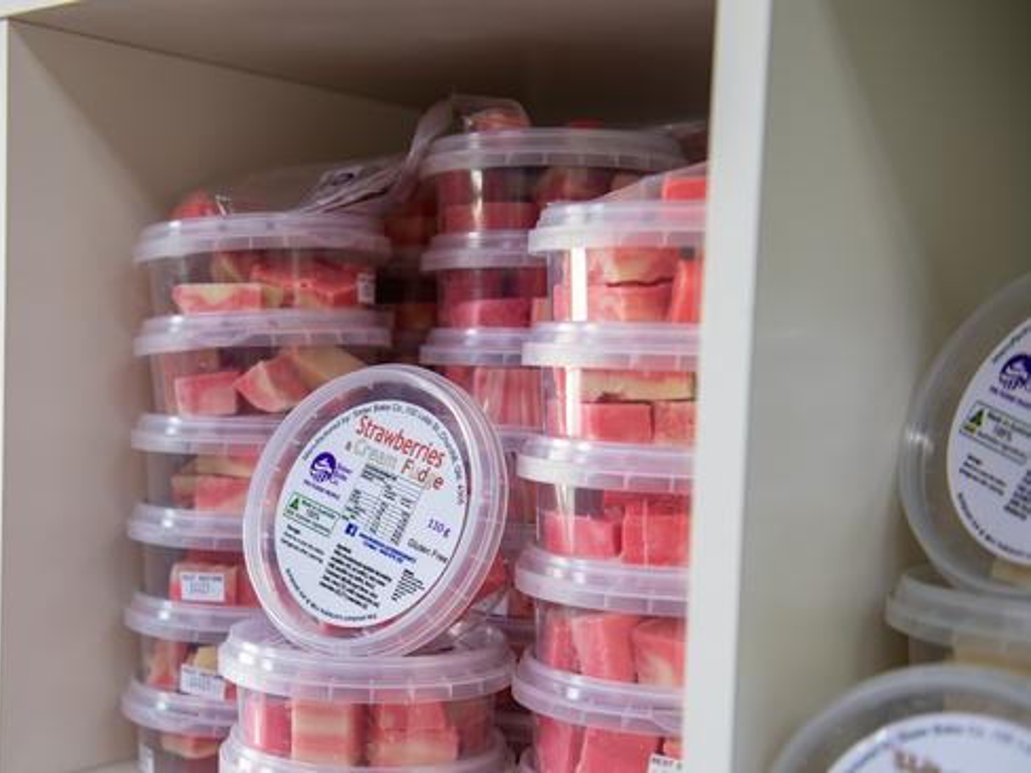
| true distance the round label on lid at (370, 514) to the plastic tub lid at (377, 512) (inches) | 0.1 |
| the spot at pixel (39, 326) camera distance (inches) | 36.9 |
| the spot at pixel (89, 286) distance to camera (inches) | 37.7 |
